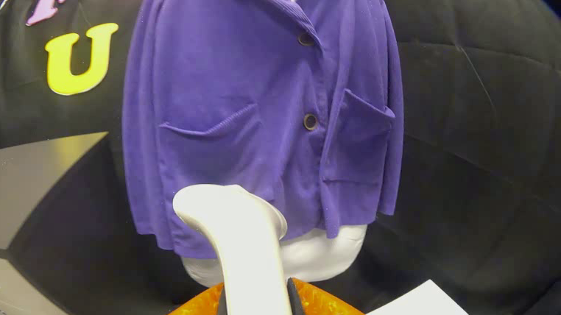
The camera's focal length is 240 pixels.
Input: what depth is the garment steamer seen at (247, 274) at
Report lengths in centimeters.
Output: 11.0
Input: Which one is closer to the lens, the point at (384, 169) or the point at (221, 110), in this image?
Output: point at (221, 110)
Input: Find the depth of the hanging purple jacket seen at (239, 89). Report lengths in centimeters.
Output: 29.1
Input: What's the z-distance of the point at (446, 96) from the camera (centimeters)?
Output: 58.9
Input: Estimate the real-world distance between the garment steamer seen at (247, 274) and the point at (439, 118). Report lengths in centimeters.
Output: 75.7
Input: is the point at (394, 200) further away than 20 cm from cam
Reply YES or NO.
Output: YES
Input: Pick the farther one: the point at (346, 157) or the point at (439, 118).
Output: point at (439, 118)
